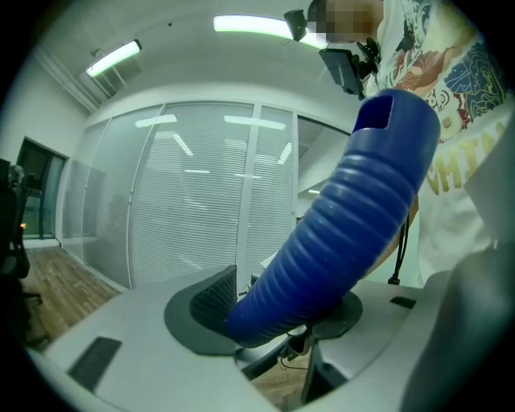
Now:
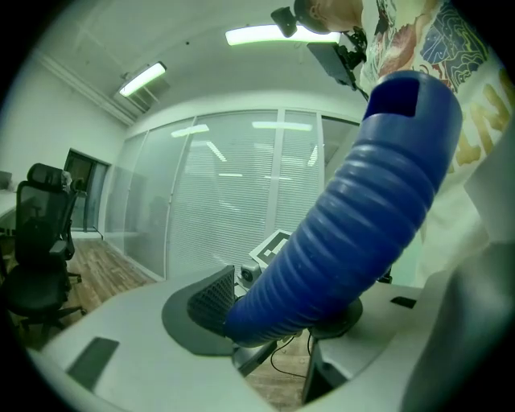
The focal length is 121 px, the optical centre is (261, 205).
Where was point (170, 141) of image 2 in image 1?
[134, 131]
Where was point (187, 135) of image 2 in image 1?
[152, 125]
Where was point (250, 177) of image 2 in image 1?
[219, 174]
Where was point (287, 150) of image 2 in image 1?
[261, 148]
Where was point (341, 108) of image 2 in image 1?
[316, 110]
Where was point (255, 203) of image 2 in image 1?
[226, 203]
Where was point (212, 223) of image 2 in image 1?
[178, 225]
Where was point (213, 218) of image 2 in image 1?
[179, 219]
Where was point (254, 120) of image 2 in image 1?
[227, 113]
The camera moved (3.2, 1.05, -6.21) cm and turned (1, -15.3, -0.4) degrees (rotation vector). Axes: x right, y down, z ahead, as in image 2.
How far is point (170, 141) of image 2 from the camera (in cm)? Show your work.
Match in image 1: (134, 131)
Lens distortion: too large to triangulate
Depth ≈ 146.8 cm
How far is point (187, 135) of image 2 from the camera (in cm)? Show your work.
Match in image 1: (152, 125)
Lens distortion: too large to triangulate
Depth ≈ 141.8 cm
